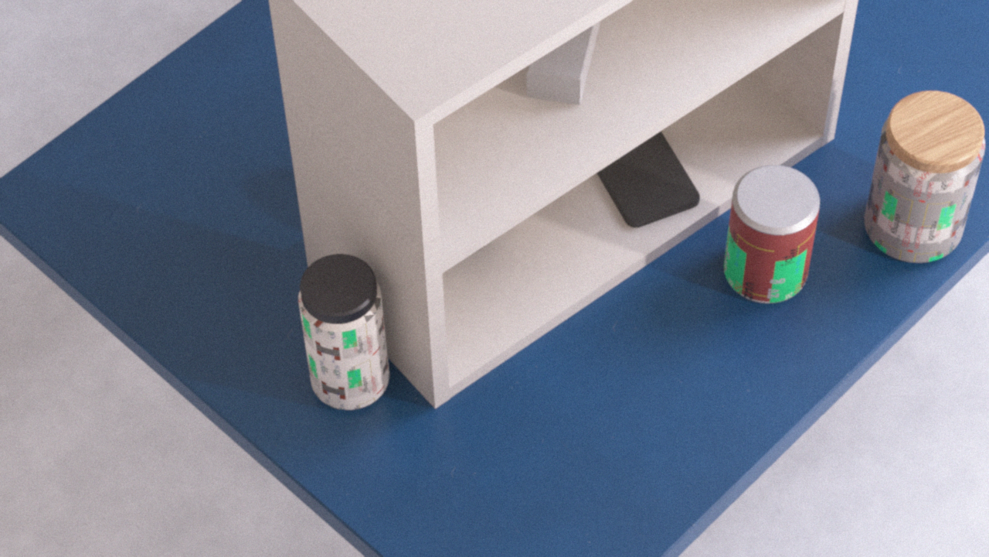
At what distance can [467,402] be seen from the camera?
1.881m

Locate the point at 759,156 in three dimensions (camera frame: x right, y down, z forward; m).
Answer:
(0.242, -0.111, 2.009)

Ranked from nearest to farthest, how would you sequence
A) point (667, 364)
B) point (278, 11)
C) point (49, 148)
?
point (278, 11)
point (667, 364)
point (49, 148)

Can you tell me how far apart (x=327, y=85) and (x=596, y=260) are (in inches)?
14.79

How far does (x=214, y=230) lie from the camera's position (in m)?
1.991

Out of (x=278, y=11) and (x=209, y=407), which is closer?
(x=278, y=11)

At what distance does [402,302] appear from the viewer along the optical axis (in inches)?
70.82

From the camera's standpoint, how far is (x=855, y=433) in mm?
2591

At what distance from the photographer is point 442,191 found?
1759mm

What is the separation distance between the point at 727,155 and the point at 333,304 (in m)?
0.441

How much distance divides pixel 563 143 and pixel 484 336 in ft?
0.680

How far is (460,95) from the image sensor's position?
1.580 m

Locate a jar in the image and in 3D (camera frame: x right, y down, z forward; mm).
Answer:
(924, 176), at (363, -86, 1855)

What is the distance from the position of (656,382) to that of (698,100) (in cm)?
24.9

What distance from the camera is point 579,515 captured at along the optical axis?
181.6 centimetres

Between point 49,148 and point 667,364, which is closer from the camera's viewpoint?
point 667,364

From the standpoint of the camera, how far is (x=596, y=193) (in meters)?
1.988

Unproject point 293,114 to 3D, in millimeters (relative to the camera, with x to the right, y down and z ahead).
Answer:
(-161, -132, 1766)
